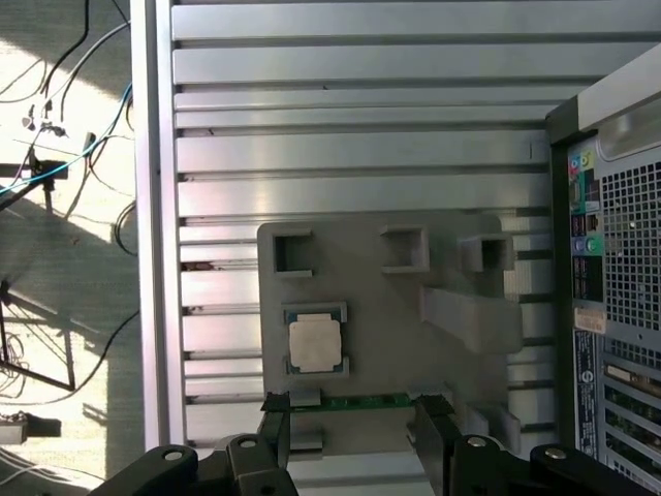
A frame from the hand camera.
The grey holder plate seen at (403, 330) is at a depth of 36.1 cm.
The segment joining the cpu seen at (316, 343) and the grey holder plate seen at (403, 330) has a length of 7.8 cm.
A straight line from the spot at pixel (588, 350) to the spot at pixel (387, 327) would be 17.5 cm long.
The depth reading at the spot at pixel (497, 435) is 34.2 cm.
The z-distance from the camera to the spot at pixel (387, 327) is 36.0 cm.
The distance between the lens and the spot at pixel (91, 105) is 116.2 cm.
